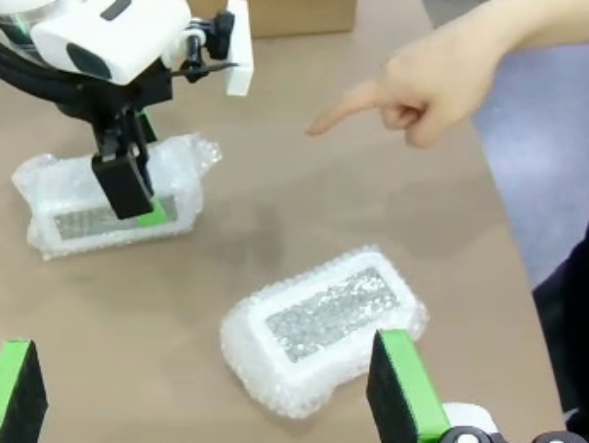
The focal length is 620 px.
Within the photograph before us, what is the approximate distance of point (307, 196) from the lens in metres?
0.612

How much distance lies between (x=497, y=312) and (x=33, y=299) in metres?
0.424

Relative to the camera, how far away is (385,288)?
0.497 meters

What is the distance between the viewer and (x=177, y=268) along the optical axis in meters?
0.557

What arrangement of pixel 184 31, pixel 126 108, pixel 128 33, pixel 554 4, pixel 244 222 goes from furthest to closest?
pixel 244 222
pixel 554 4
pixel 126 108
pixel 184 31
pixel 128 33

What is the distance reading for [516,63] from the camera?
2.129 meters

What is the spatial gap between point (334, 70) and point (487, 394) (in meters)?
0.407

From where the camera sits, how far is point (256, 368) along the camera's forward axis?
449 millimetres

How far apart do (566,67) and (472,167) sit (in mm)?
1787

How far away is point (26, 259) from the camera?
1.796 ft

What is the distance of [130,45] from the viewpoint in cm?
32.5

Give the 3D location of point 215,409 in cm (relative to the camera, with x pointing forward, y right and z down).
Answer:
(48.4, -6.0, 15.2)

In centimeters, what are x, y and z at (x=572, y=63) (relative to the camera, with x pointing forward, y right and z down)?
(215.8, 107.6, -56.9)

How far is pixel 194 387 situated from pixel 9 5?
0.327 m

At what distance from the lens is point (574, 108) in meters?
2.017

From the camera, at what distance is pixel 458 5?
2304 mm

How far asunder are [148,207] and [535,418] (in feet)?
1.207

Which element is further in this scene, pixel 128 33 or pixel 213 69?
pixel 213 69

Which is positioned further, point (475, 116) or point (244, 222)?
point (475, 116)

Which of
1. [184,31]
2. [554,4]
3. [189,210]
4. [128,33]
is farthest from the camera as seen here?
[189,210]

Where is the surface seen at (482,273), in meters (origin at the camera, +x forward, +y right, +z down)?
(0.574, 0.180, 0.050)

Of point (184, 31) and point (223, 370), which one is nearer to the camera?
point (184, 31)

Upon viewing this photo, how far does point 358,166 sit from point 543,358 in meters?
0.268
